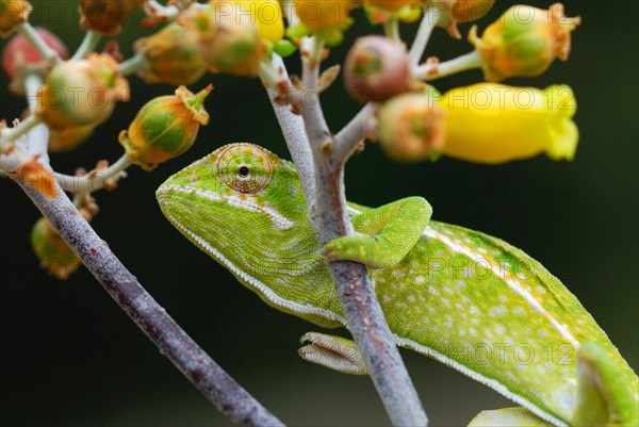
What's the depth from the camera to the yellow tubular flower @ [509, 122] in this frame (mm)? Approximately 224 mm
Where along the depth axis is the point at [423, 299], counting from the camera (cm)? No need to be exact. Approximately 32 cm
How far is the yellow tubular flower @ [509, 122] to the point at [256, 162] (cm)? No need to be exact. Approximately 10 cm
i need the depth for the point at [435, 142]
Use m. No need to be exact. Approximately 0.22 m
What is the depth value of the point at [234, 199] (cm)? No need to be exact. Approximately 32 cm
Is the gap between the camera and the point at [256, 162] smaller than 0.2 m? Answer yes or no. No
